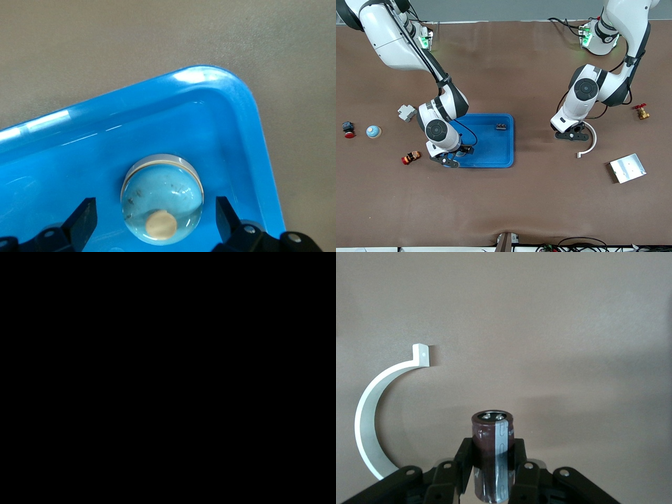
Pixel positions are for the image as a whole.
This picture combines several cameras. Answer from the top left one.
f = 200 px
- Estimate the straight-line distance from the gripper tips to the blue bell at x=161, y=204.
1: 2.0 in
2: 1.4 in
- 2
